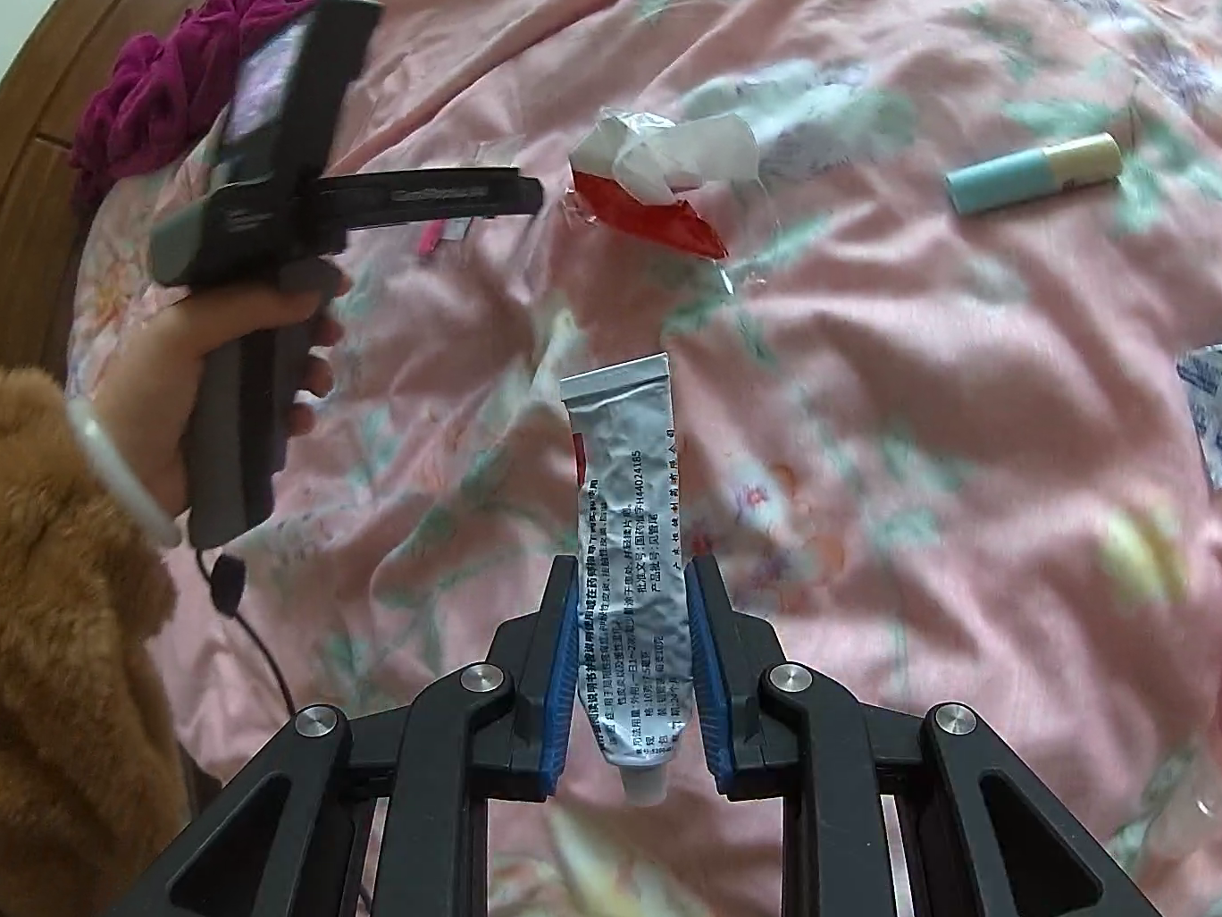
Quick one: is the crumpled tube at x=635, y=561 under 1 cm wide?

No

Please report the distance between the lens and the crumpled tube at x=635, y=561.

108 mm

